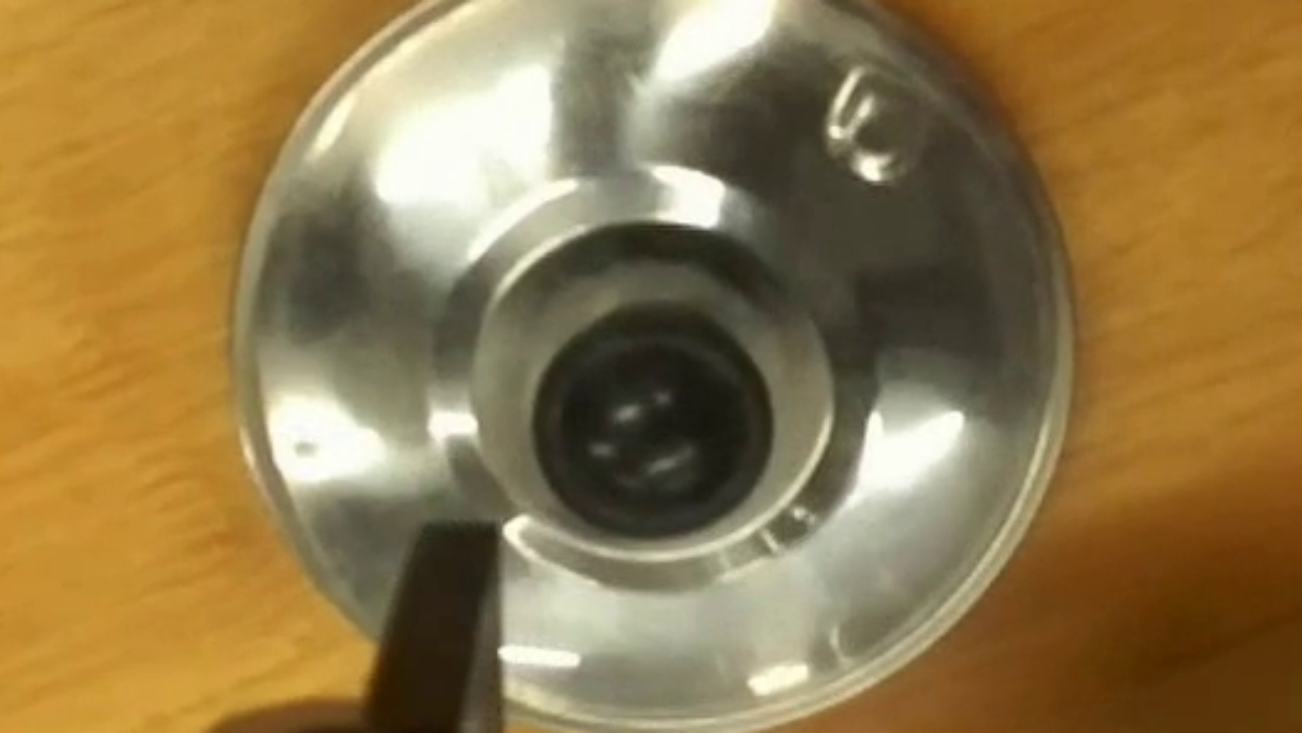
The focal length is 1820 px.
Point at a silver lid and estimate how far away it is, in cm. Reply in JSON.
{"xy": [662, 308], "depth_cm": 18.9}
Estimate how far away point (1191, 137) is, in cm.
20.5
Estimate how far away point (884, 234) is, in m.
0.196
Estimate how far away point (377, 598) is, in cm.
21.2
